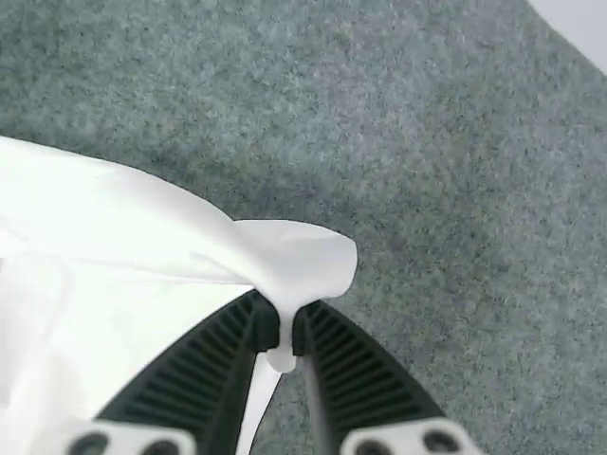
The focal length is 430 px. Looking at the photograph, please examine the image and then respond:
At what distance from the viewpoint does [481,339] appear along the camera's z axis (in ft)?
0.878

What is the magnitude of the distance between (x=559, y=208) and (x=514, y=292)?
63 mm

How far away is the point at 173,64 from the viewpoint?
0.218m

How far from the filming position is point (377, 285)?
24.8 centimetres

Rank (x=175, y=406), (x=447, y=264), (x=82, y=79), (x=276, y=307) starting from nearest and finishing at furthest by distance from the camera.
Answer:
(x=175, y=406) < (x=276, y=307) < (x=82, y=79) < (x=447, y=264)

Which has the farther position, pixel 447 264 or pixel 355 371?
pixel 447 264

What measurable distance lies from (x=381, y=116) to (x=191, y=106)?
106mm

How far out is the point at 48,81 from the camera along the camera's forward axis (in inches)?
8.03

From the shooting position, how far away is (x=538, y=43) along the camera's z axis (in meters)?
0.272

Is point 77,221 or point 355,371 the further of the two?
point 77,221

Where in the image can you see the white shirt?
[114, 247]

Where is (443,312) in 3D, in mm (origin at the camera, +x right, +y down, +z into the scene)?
(80, 51, 260)

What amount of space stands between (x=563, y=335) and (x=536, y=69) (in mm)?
174

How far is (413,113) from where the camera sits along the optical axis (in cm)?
25.2

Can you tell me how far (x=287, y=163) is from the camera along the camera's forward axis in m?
0.234

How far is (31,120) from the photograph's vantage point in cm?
20.3

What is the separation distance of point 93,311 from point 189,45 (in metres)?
0.138

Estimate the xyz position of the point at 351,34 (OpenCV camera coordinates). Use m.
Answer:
(0.022, -0.109, 0.242)
